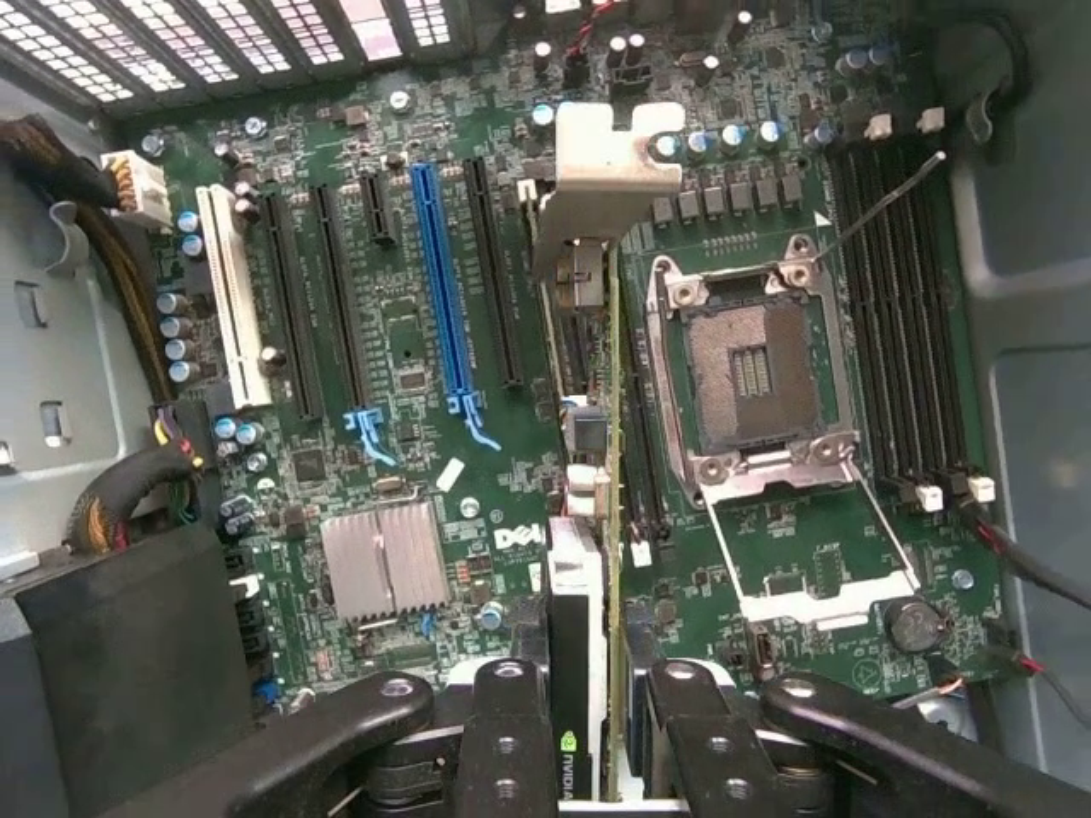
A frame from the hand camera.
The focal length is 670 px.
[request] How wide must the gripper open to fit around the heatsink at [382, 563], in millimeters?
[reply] 45 millimeters
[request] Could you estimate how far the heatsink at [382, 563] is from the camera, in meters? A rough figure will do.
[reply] 0.27 meters
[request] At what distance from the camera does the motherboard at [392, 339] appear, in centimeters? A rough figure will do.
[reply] 27 centimeters
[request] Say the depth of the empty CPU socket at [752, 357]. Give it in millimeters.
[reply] 270 millimeters
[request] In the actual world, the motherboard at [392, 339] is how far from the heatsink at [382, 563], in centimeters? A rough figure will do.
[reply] 9 centimeters
